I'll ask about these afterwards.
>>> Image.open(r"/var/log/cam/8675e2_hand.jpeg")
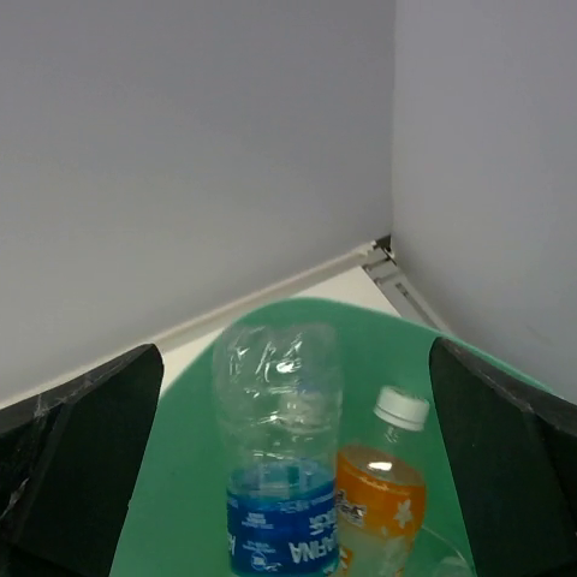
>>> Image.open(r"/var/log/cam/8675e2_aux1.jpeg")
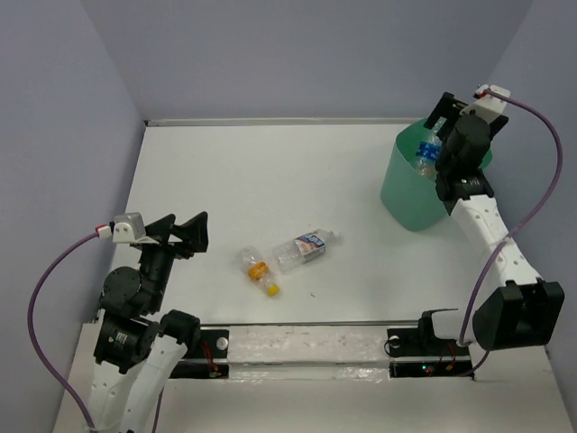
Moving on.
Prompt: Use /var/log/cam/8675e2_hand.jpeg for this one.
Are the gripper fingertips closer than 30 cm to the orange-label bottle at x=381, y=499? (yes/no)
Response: Yes

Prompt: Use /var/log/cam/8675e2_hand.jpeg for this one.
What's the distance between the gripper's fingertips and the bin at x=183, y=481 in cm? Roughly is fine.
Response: 15

